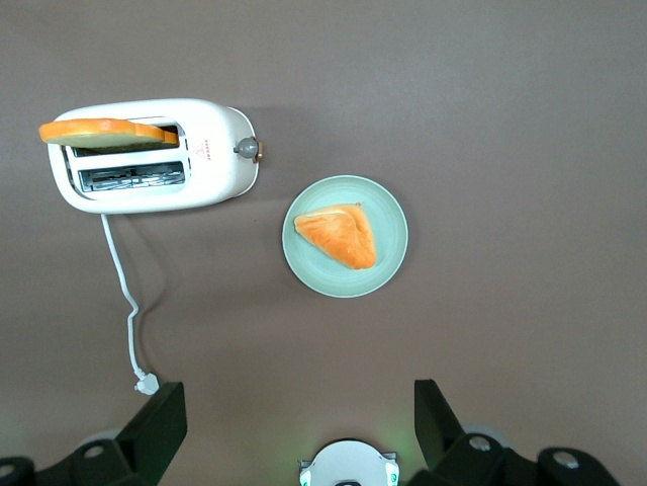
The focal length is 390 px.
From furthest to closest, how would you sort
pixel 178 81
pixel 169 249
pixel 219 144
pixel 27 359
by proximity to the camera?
pixel 27 359 > pixel 169 249 > pixel 178 81 > pixel 219 144

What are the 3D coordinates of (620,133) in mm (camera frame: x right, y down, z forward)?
(454, -172, 600)

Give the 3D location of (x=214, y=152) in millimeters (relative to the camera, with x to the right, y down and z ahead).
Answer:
(-131, -106, 451)

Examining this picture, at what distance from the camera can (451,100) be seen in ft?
1.94

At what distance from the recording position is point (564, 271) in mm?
649

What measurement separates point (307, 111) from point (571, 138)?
412 millimetres

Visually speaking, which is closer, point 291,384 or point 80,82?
point 80,82

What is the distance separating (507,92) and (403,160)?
0.18 metres

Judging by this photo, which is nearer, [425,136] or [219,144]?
[219,144]

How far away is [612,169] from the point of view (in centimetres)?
61.2

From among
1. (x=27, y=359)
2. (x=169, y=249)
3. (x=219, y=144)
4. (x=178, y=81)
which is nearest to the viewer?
(x=219, y=144)

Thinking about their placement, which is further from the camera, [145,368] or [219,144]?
[145,368]

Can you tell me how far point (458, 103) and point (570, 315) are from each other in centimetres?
40.9

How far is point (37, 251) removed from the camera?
64.3 centimetres

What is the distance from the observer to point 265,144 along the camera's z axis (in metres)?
0.60

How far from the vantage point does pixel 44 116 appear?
1.957 ft

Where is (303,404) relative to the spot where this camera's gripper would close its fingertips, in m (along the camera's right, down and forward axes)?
(-0.034, 0.238, 0.551)

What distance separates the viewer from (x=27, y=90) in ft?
1.93

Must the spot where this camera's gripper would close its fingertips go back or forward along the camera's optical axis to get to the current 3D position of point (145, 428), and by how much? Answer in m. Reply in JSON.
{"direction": "back", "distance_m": 0.047}

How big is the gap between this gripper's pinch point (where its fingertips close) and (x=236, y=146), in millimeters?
374

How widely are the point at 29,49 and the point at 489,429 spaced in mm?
987

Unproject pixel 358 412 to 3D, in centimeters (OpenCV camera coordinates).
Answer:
(5.6, 30.8, 70.9)

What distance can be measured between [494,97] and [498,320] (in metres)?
0.37

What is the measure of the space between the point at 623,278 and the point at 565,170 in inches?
8.55

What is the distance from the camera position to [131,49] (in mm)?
576

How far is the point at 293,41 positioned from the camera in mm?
573

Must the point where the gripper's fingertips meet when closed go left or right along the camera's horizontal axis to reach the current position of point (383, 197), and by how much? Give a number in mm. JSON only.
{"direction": "right", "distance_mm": 97}
